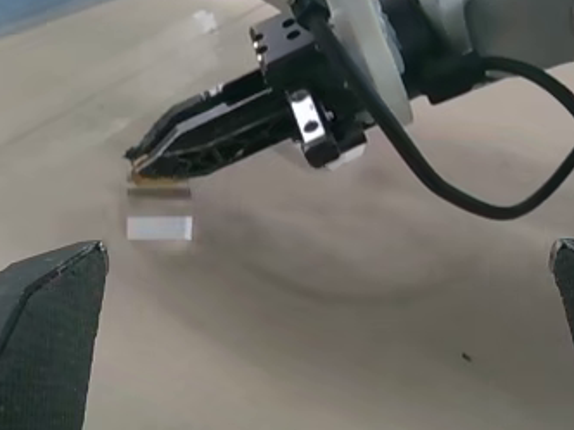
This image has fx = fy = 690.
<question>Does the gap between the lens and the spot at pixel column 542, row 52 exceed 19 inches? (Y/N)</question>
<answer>N</answer>
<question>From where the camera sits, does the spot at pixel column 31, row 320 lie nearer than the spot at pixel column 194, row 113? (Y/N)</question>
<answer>Y</answer>
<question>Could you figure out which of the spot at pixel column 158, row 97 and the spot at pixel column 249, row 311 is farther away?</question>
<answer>That would be the spot at pixel column 158, row 97.</answer>
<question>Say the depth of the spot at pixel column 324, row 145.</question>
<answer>The spot at pixel column 324, row 145 sits about 10.2 inches away.</answer>
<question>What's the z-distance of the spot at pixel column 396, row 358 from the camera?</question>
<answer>Estimated at 10.7 inches.</answer>
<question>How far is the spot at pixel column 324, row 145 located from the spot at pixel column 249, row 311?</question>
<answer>Estimated: 2.9 inches.</answer>
